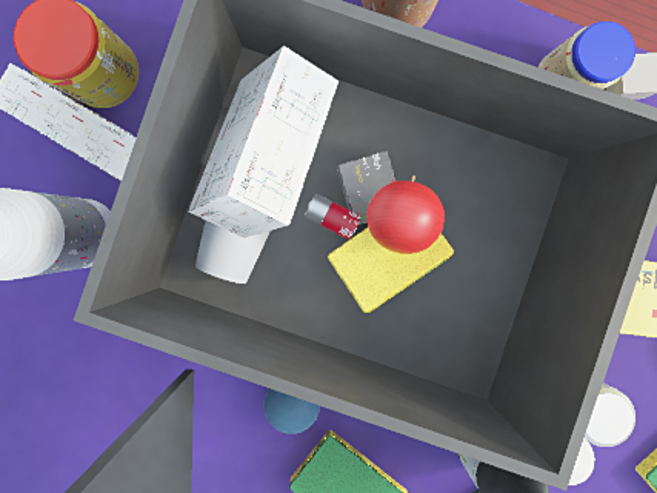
[request] What's the z-distance of the surface at <586, 74> from the camera?
[A] 182.6 cm [B] 60.7 cm [C] 105.3 cm [D] 35.0 cm
[reply] B
[request] What's the z-distance of the jar at <594, 54> from the camera?
[A] 85.2 cm [B] 42.9 cm [C] 60.4 cm [D] 30.4 cm
[reply] C
[request] What's the z-distance of the sponge at <383, 268> from the camera?
[A] 20.6 cm [B] 62.0 cm [C] 29.7 cm [D] 42.9 cm
[reply] B
[request] What's the z-distance of the surface at <350, 19> from the camera?
[A] 109.9 cm [B] 22.9 cm [C] 50.1 cm [D] 241.0 cm
[reply] C
[request] What's the z-distance of the surface at <514, 385> from the camera?
[A] 65.6 cm [B] 124.0 cm [C] 234.7 cm [D] 34.7 cm
[reply] A
[request] What's the z-distance of the surface at <256, 207> from the camera?
[A] 105.7 cm [B] 52.9 cm
[reply] B
[request] How far away does the surface at <526, 2> sit from the point where this was shot?
[A] 66.8 cm [B] 98.1 cm [C] 144.1 cm
[reply] C
